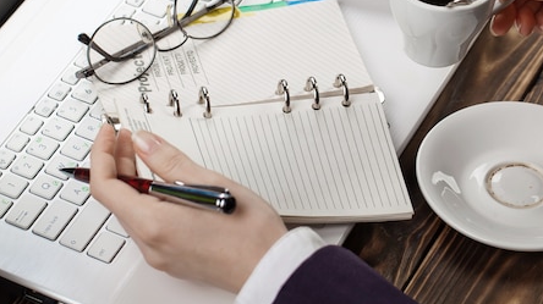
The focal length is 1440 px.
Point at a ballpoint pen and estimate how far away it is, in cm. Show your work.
Position in the image: (173, 191)
Edges: (60, 169), (235, 203)
Size in the image = sqrt((235 - 60)^2 + (203 - 169)^2) = 178 px
Actual size: about 10.3 cm
Distance from the camera = focal length * actual size / size in the image = 1440 * 10.3 / 178 = 83.3 cm
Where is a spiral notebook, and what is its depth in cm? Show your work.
Position in the image: (285, 117)
Edges: (119, 88), (402, 178)
Size in the image = sqrt((402 - 119)^2 + (178 - 88)^2) = 297 px
Actual size: about 19.2 cm
Distance from the camera = focal length * actual size / size in the image = 1440 * 19.2 / 297 = 93.1 cm
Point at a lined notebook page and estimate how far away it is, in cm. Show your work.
Position in the image: (296, 156)
Edges: (120, 115), (404, 183)
Size in the image = sqrt((404 - 120)^2 + (183 - 115)^2) = 292 px
Actual size: about 18.5 cm
Distance from the camera = focal length * actual size / size in the image = 1440 * 18.5 / 292 = 91.2 cm
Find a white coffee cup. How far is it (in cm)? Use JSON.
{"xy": [443, 20], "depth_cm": 90.7}
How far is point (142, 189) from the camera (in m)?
0.850
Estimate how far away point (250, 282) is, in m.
0.824
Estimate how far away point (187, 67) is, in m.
0.973
